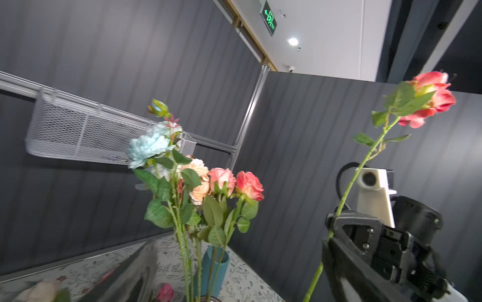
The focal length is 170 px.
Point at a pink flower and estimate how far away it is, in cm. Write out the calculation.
Location: (250, 187)
Endpoints: (236, 185), (262, 186)
Span in the image = √((262 − 236)² + (186 − 185)²) = 26 px
True span ≈ 6.2 cm
Distance from the camera = focal length × true span / span in the image = 170 × 6.2 / 26 = 40.5 cm
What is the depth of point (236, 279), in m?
0.71
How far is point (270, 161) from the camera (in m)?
0.90
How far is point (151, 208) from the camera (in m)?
0.25
